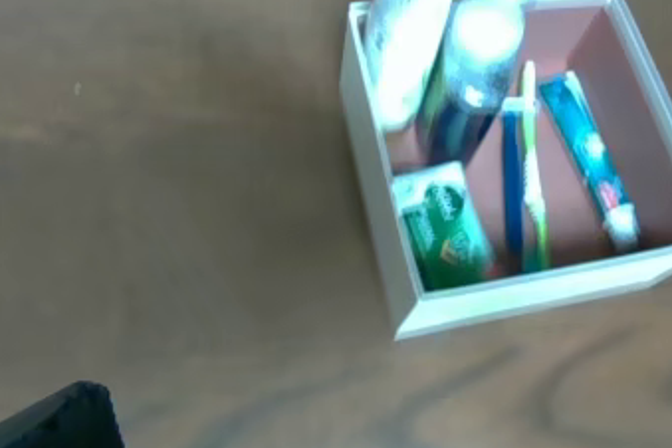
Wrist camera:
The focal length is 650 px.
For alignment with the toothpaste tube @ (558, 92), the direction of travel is right.
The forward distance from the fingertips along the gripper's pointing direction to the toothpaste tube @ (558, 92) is 0.411 m.
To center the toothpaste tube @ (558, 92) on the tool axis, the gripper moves 0.117 m right and 0.082 m down.
